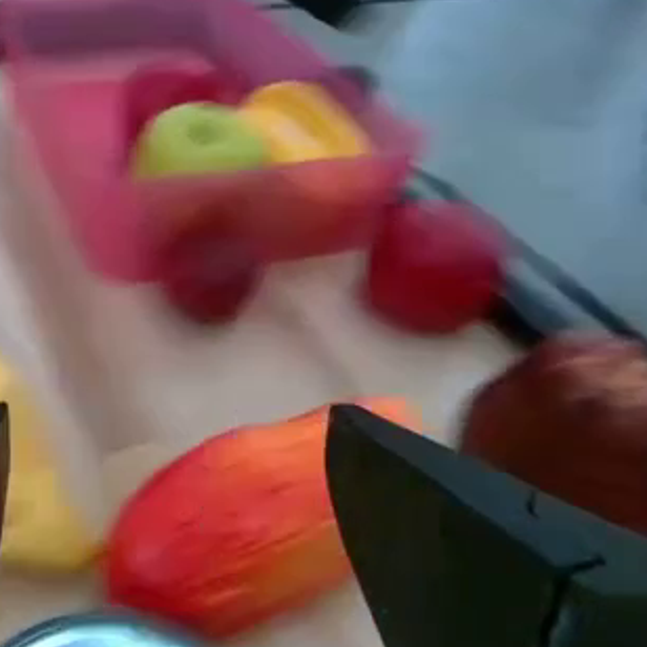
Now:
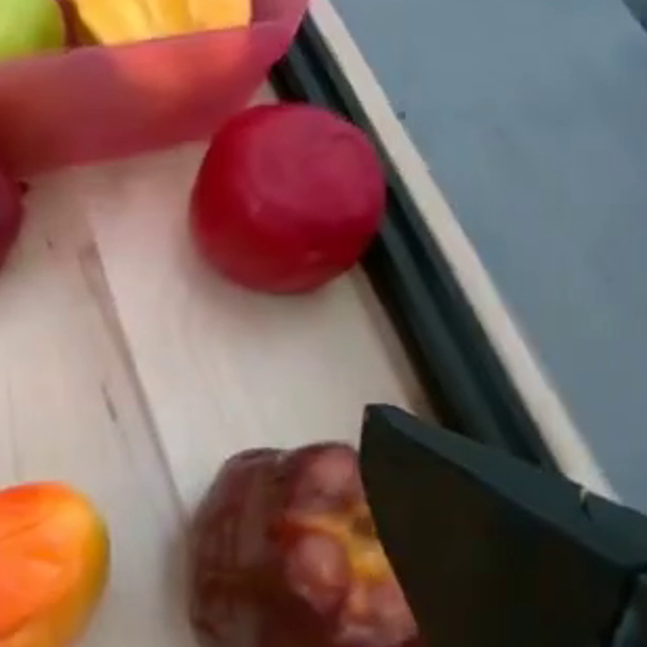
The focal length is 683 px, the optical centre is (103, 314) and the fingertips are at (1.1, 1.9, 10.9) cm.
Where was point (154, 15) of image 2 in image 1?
[315, 154]
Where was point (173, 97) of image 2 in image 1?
[337, 203]
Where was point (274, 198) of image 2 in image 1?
[423, 257]
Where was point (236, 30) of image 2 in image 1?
[365, 156]
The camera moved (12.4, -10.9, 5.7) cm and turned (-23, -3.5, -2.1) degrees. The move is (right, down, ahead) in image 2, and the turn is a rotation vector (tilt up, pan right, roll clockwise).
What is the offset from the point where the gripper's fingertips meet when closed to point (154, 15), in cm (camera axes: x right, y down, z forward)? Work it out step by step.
Match in image 1: (315, 154)
Lens distortion: small
Corrected for the turn = (315, 154) rotated by (23, 3.5, 2.1) degrees = (425, -183)
Shift in x = 425 − 154 = 271 px
Pixels from centre = 425 − 103 = 322 px
Depth = (focal length × move right − pixels from centre × move ahead) ÷ shift = (683 × 12.4 − 322 × 5.7) ÷ 271 = (8469.2 − 1835.4) ÷ 271 = 6633.8 ÷ 271 = 24.5 cm
Right of the camera = (x − centre x) × depth ÷ focal length = (154 − 103) × 24.5 ÷ 683 = 1.8 cm
Down from the camera = (y − centre y) × depth ÷ focal length = (15 − 314) × 24.5 ÷ 683 = -10.7 cm
From the fingertips = (right, down, depth) − fingertips = (1.8, -10.7, 24.5) − (1.1, 1.9, 10.9) = (0.7, -12.6, 13.6) cm
Between the fingers? no
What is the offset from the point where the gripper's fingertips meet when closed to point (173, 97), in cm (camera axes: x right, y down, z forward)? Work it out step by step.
Match in image 1: (337, 203)
Lens distortion: small
Corrected for the turn = (337, 203) rotated by (23, 3.5, 2.1) degrees = (439, -112)
Shift in x = 439 − 173 = 266 px
Pixels from centre = 439 − 103 = 336 px
Depth = (focal length × move right − pixels from centre × move ahead) ÷ shift = (683 × 12.4 − 336 × 5.7) ÷ 266 = (8469.2 − 1915.2) ÷ 266 = 6554 ÷ 266 = 24.6 cm
Right of the camera = (x − centre x) × depth ÷ focal length = (173 − 103) × 24.6 ÷ 683 = 2.5 cm
Down from the camera = (y − centre y) × depth ÷ focal length = (97 − 314) × 24.6 ÷ 683 = -7.8 cm
From the fingertips = (right, down, depth) − fingertips = (2.5, -7.8, 24.6) − (1.1, 1.9, 10.9) = (1.4, -9.7, 13.7) cm
Between the fingers? no
